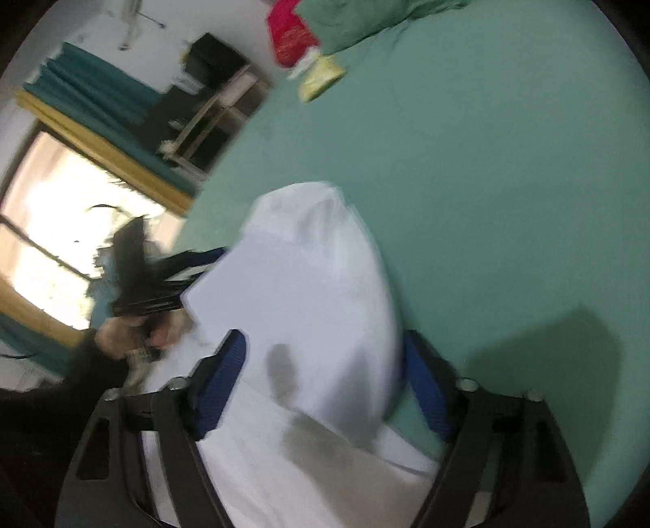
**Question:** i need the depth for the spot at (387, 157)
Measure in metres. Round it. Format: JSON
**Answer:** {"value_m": 0.18}

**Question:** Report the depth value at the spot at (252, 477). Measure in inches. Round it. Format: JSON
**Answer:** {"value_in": 5}

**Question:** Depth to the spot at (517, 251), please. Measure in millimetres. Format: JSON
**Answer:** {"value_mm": 90}

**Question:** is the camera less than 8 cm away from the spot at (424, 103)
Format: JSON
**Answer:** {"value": false}

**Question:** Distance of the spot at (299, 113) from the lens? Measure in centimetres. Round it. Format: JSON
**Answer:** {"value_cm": 44}

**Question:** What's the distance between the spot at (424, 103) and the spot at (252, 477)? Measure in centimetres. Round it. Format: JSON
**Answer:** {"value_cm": 34}

